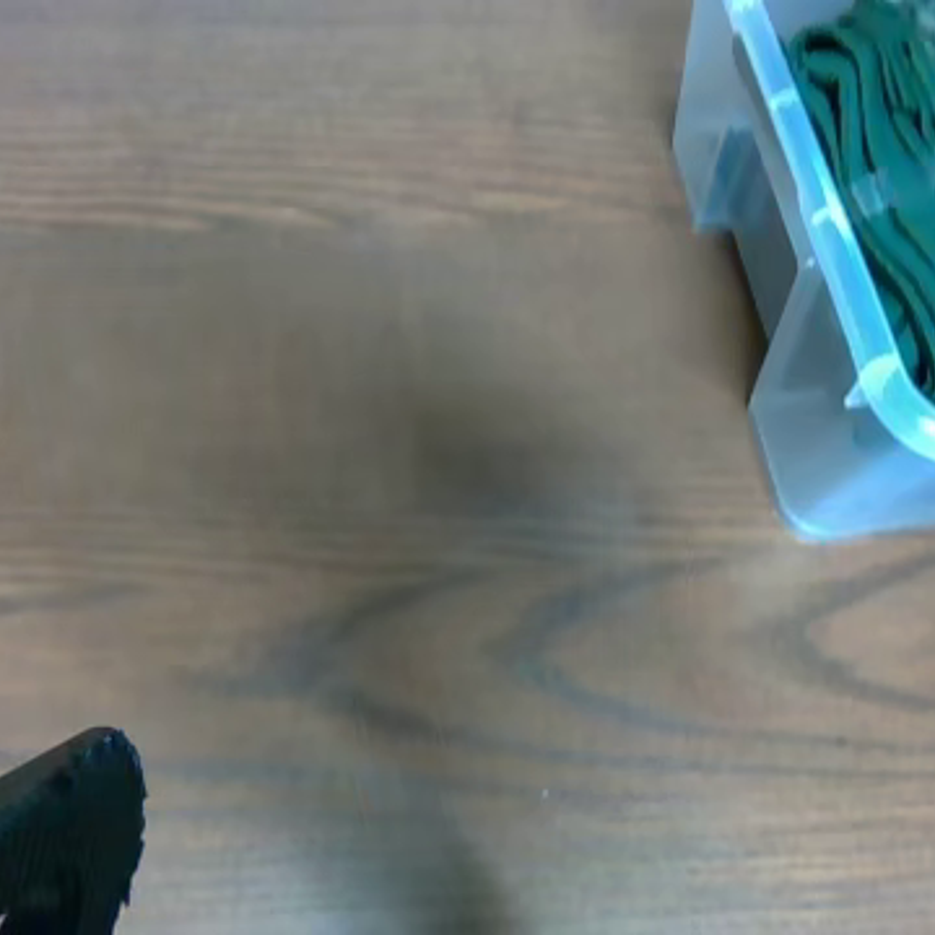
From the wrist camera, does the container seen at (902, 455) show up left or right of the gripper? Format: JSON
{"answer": "right"}
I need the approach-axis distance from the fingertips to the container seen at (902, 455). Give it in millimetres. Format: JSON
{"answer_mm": 163}
